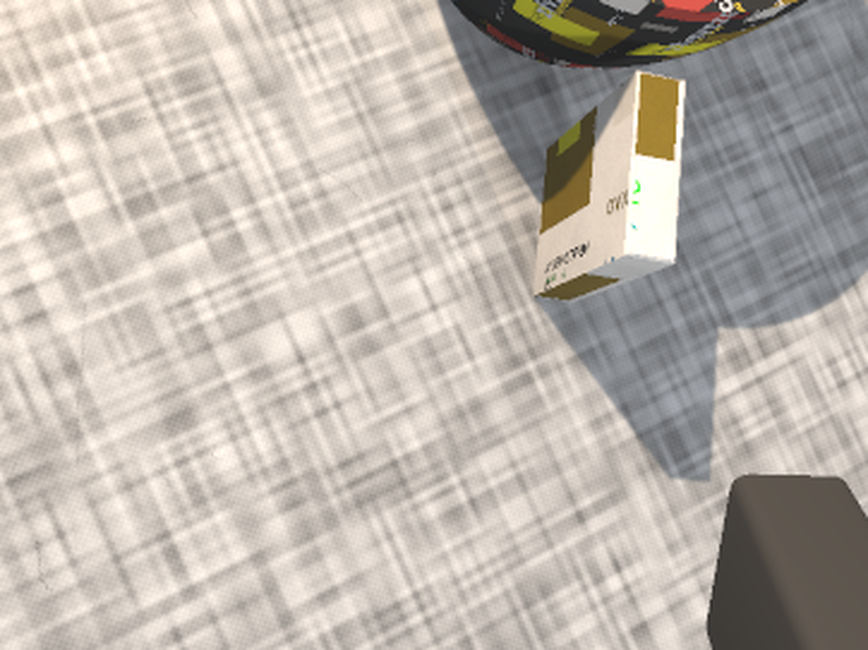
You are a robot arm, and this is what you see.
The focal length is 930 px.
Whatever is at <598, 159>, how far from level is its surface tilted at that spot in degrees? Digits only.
90
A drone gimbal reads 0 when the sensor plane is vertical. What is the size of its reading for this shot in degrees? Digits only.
75
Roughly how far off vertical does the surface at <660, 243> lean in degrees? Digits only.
89
